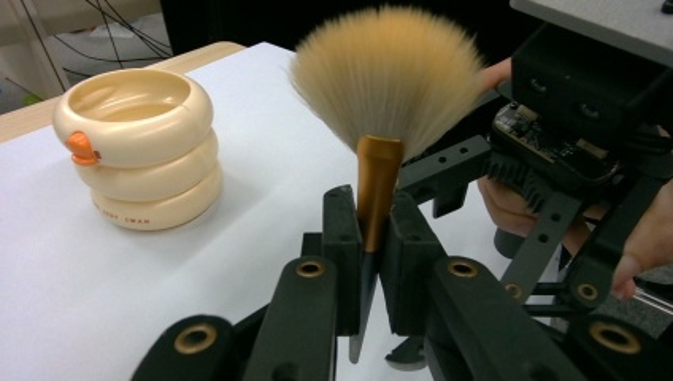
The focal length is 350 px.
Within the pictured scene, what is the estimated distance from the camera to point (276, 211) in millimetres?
308

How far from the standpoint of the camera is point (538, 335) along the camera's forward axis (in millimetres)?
53

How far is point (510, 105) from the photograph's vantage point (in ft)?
0.517

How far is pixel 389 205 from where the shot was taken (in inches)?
3.41

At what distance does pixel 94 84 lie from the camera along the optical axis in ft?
0.842

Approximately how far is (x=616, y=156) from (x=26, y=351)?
1.050 feet

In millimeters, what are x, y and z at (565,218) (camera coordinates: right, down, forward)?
(84, 10, 125)

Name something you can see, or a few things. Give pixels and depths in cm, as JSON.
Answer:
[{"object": "cream cup", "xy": [138, 146], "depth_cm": 21.9}]

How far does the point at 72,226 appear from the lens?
274mm

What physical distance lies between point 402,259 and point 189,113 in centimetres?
21.1

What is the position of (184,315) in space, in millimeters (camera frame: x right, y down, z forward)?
(-102, 84, 231)

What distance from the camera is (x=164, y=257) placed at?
0.858 feet

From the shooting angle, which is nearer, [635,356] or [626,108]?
[635,356]

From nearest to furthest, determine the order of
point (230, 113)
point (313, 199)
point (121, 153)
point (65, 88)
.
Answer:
point (121, 153) < point (313, 199) < point (230, 113) < point (65, 88)

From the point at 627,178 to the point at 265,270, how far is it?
0.221 metres

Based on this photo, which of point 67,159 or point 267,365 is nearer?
point 267,365

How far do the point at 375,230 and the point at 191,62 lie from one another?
1.799 ft

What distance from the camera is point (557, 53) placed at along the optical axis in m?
0.125
